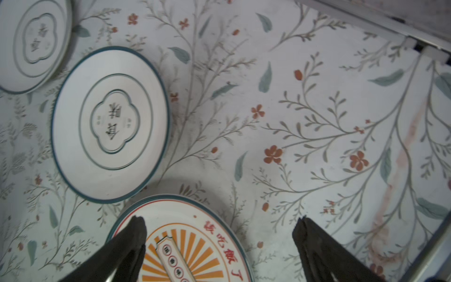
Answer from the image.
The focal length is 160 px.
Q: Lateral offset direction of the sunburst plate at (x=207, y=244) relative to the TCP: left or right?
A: Left
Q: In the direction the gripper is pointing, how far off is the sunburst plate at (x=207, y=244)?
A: 4.2 centimeters
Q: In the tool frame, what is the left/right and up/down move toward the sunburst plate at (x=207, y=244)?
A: Left by 1.7 centimeters, down by 8.6 centimeters
